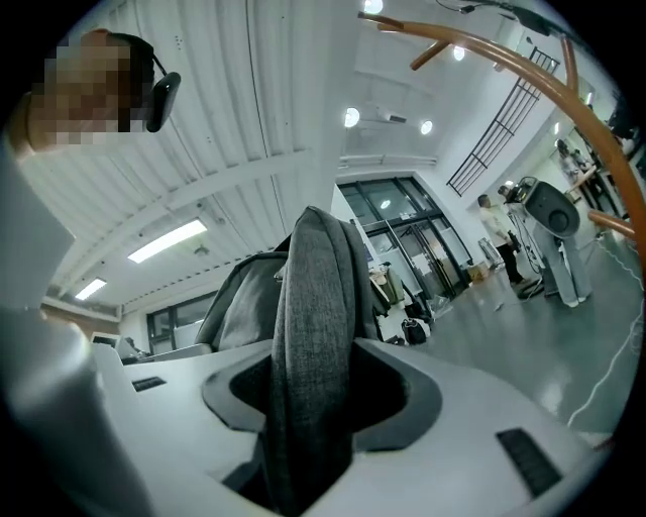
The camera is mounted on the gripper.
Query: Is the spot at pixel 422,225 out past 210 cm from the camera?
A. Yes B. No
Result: A
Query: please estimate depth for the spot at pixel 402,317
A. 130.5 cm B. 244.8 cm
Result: B
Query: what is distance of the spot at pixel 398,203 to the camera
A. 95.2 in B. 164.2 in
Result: B
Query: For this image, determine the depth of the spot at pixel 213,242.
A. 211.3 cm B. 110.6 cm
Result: A
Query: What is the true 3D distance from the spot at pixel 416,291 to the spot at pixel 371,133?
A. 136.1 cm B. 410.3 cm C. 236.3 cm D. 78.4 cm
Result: B
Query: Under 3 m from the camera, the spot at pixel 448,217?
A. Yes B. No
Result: B
